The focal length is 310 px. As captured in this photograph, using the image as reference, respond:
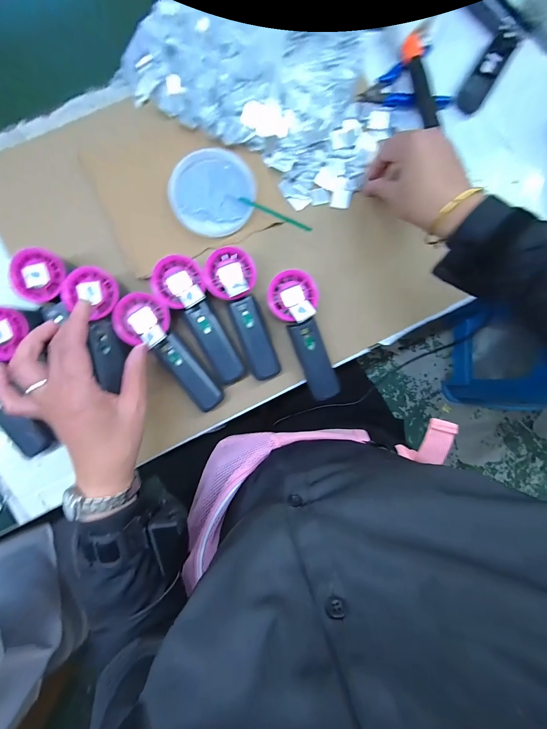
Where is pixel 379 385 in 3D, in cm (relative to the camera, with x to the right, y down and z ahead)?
(40.2, 8.0, 117.1)

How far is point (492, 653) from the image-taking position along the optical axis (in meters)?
0.138

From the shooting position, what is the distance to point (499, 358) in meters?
1.111

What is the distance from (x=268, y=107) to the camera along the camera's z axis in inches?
14.45

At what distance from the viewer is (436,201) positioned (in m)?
0.301

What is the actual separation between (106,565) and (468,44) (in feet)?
2.426

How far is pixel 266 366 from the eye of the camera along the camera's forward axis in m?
0.377

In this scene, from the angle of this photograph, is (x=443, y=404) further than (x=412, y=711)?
Yes

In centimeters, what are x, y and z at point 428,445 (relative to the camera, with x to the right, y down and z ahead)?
(18.7, 9.8, 37.2)

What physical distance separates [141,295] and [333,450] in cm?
28.1

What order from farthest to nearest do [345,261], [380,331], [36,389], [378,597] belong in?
[380,331] > [345,261] > [36,389] > [378,597]

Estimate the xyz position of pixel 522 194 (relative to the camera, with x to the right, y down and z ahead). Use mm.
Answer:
(337, -230, 420)

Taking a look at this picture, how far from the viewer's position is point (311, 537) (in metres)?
0.210

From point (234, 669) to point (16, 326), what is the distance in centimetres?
36.7

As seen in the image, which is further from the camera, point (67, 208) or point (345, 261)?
point (345, 261)

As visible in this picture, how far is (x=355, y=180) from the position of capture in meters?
0.395

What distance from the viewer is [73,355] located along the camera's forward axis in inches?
10.40

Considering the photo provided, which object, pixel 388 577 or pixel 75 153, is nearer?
pixel 388 577

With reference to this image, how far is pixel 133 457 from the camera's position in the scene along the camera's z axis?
0.292 metres

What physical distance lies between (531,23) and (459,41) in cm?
9.8

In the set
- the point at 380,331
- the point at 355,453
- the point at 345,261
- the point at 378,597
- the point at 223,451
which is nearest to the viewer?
the point at 378,597

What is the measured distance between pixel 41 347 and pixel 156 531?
0.201m

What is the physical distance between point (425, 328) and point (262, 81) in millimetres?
971
